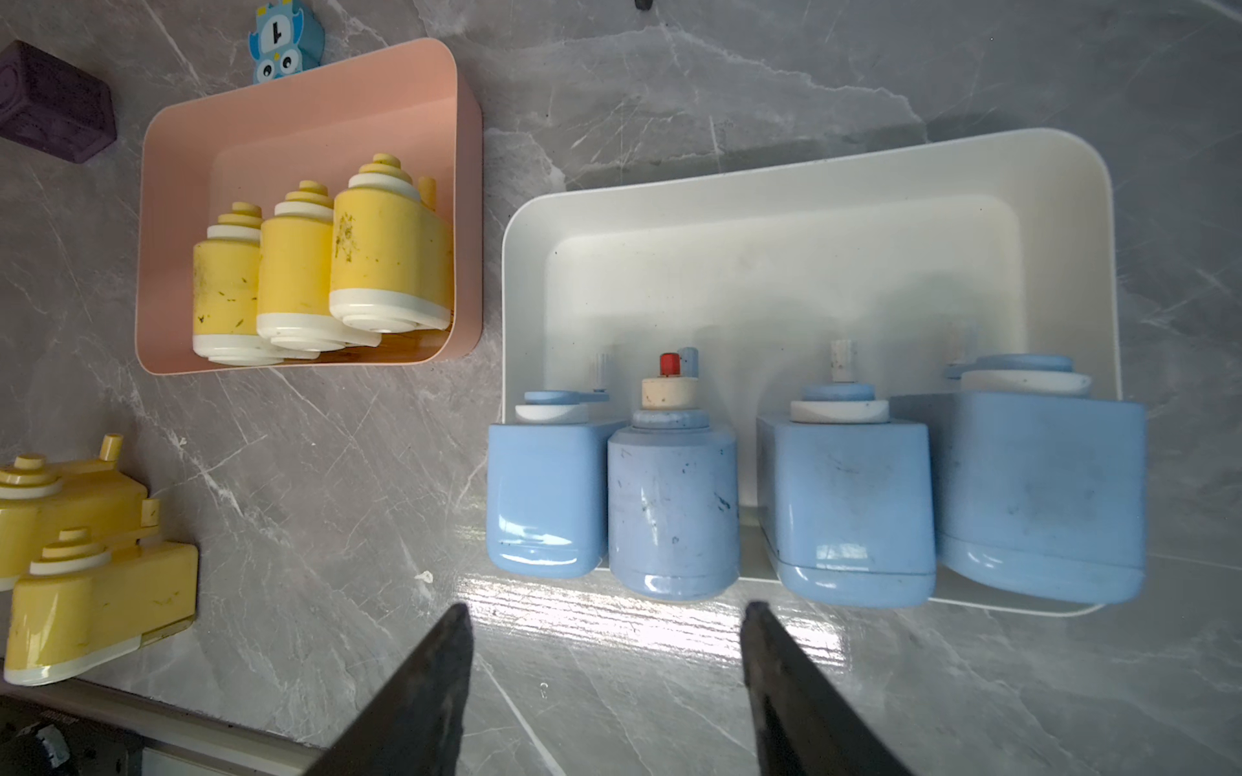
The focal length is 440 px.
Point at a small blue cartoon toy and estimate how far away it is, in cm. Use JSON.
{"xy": [286, 39], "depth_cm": 32.5}
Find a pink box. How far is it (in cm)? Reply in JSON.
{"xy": [230, 147], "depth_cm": 35.6}
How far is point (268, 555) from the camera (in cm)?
33.2
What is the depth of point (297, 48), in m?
0.32
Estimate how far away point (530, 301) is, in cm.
26.3
